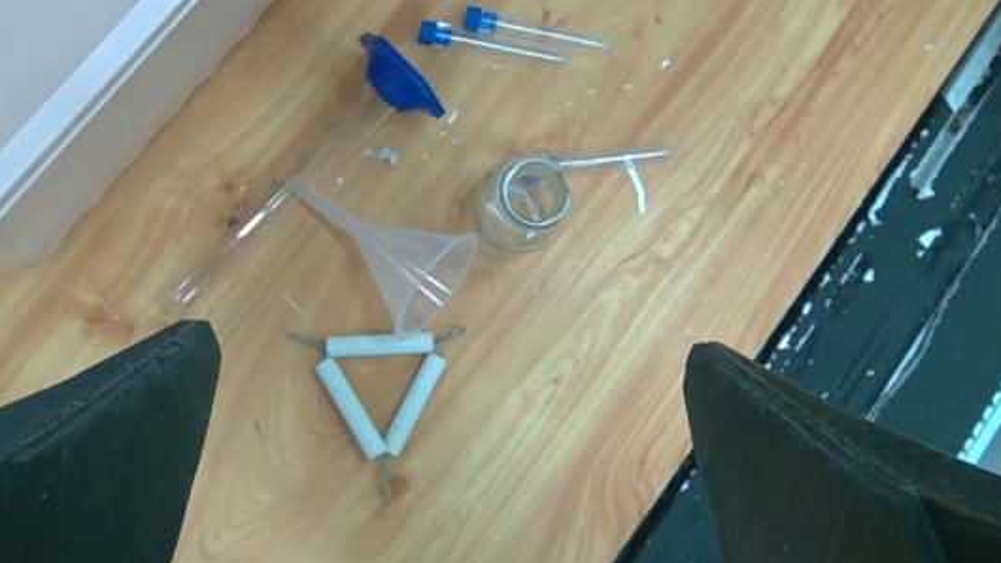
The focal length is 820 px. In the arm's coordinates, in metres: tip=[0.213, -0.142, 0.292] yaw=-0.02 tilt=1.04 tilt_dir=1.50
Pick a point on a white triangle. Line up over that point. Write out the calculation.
White triangle: pixel (380, 386)
Where the gripper would land: (410, 370)
Gap right in the picture ≈ -0.015 m
Gap up in the picture ≈ -0.008 m
Picture right, in the arm's axes = (cos(yaw), sin(yaw)) = (cos(-0.02), sin(-0.02)) = (1.000, -0.020)
Picture up, in the arm's axes = (-sin(yaw), cos(yaw)) = (0.020, 1.000)
Move = gap right × picture right + gap up × picture up = -0.015 × (1.000, -0.020) + (-0.008) × (0.020, 1.000) = (-0.015, -0.008) m
New position = tip + move = (0.213, -0.142) + (-0.015, -0.008) = (0.198, -0.150) m
Length of the move = √((-0.015)² + (-0.008)²) = 0.017 m
Lined up before moving (within 0.02 m)? 0.017 < 0.02, so yes
